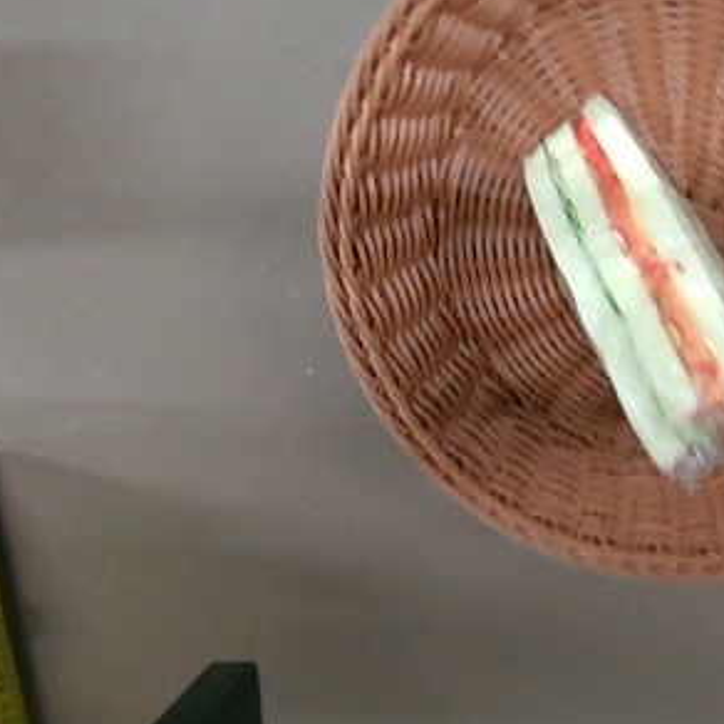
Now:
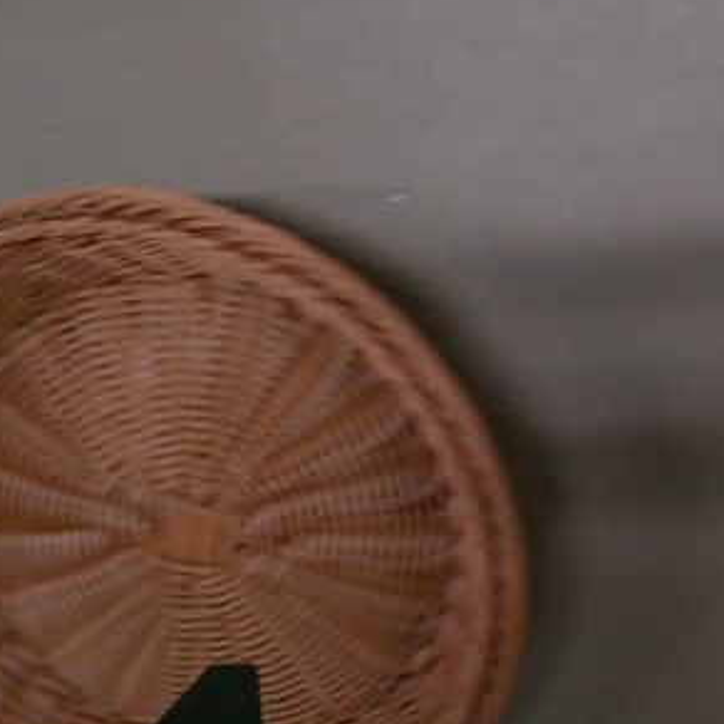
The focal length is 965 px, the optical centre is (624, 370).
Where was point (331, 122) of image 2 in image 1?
out of view
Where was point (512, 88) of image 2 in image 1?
out of view
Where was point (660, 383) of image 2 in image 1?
out of view
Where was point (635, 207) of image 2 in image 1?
out of view
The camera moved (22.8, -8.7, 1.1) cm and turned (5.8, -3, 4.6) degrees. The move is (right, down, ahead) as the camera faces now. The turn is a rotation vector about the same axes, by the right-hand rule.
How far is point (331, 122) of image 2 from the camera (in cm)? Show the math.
Same point in image 1: out of view, so can't triangulate
Depth by eye ≈ 37.8 cm
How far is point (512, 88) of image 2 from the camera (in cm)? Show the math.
Same point in image 1: out of view, so can't triangulate
Depth by eye ≈ 37.1 cm
